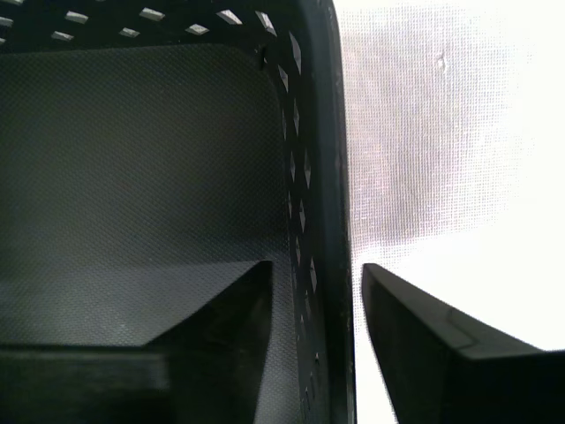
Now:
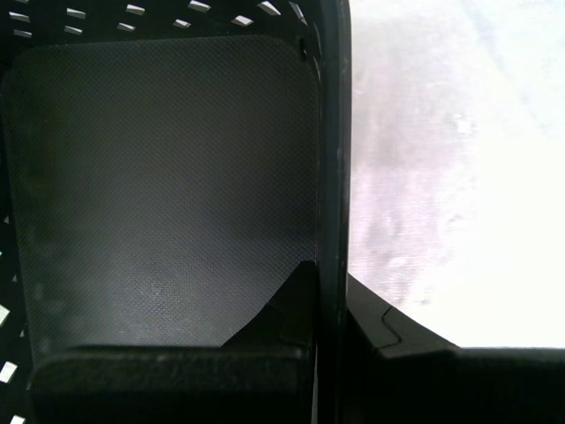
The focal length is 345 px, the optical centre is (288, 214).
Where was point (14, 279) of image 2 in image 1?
out of view
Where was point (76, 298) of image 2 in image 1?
out of view
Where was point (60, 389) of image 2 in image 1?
on the gripper
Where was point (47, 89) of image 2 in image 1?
out of view
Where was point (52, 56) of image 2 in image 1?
out of view
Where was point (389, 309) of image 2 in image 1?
on the gripper
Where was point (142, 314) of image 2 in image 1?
out of view
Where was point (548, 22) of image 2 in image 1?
out of view
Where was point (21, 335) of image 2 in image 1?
out of view
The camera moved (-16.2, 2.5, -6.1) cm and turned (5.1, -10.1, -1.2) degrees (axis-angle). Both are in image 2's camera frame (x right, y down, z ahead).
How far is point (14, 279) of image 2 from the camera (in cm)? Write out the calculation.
Same point in image 1: out of view, so can't triangulate
Depth ≈ 18.2 cm
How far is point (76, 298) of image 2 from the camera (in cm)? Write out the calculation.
Same point in image 1: out of view, so can't triangulate
Depth ≈ 18.4 cm
